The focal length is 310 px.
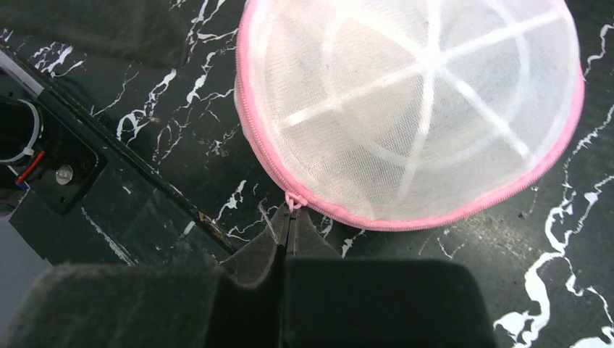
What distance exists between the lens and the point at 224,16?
0.294 metres

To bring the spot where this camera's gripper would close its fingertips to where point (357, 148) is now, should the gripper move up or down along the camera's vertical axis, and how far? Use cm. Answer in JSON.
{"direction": "up", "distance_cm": 3.0}

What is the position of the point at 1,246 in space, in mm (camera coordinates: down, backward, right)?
(69, -312, -306)

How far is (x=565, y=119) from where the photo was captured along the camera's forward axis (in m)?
0.137

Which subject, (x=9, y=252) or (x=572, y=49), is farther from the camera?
(x=9, y=252)

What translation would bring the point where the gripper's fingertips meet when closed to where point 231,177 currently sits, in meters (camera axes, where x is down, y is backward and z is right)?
(-0.018, -0.116, -0.057)

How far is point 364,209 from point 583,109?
18.8cm

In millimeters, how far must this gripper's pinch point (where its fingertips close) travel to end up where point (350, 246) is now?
99

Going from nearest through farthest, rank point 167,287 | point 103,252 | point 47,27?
1. point 167,287
2. point 47,27
3. point 103,252

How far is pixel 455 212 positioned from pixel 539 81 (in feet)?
0.218

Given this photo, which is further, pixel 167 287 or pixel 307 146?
pixel 307 146

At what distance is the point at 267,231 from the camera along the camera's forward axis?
10.9 cm

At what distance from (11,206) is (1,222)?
18 millimetres

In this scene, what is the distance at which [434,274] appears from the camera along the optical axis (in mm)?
33

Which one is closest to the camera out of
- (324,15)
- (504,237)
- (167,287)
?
(167,287)

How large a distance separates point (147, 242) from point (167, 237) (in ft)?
0.068

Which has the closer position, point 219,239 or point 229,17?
point 219,239

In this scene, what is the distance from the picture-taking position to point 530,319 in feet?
0.658

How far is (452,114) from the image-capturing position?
0.134 meters

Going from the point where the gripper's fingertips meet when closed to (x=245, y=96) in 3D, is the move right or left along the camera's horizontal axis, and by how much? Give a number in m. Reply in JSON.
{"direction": "left", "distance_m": 0.019}

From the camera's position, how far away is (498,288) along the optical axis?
0.207 metres

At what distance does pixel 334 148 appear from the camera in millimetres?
136

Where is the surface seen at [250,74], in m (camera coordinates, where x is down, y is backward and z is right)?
(-0.044, -0.133, -0.024)

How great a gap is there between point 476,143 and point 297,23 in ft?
0.306

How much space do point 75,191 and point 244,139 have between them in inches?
6.92

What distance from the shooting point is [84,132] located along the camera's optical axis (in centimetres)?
31.0

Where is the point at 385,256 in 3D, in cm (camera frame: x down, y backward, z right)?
(5.7, -22.7, 5.6)
